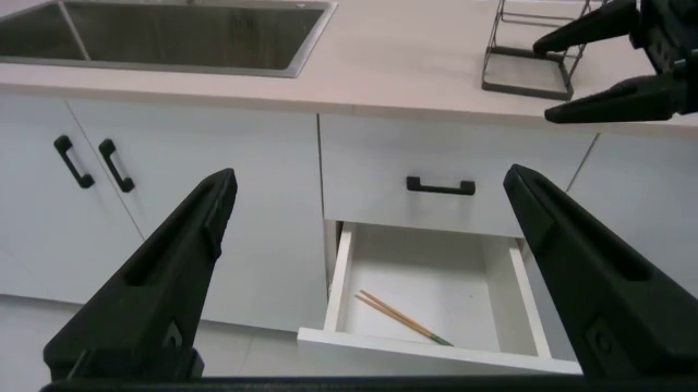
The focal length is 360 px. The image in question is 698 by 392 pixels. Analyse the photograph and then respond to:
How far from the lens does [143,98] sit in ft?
1.622

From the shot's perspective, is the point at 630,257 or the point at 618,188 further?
the point at 618,188

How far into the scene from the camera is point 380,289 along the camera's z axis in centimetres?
73.2

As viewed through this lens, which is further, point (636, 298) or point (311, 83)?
point (311, 83)

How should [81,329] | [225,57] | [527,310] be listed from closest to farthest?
[81,329] < [527,310] < [225,57]

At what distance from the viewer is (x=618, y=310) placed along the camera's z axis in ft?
0.253

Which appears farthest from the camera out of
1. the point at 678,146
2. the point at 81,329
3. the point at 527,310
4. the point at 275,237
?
the point at 275,237

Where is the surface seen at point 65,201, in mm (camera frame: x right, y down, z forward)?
(-552, 1, 699)

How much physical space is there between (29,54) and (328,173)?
795 millimetres

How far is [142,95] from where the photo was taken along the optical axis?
0.493 m

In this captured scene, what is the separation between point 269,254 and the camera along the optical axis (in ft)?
2.354

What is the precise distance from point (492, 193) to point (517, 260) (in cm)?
15.2

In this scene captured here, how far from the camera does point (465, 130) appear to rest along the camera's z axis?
48.6 cm

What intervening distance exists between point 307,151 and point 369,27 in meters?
0.356

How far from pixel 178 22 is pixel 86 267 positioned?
25.02 inches

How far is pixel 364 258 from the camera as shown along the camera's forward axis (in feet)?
2.575

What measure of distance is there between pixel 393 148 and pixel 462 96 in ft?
0.385

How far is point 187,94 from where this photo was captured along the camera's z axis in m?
0.484

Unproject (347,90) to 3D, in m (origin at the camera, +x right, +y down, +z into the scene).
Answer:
(0.001, -0.152, 0.492)

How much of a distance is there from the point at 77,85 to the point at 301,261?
18.16 inches

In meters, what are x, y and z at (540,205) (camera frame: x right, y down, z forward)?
(0.061, 0.001, 0.112)

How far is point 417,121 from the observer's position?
1.588ft

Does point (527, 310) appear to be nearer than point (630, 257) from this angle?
No
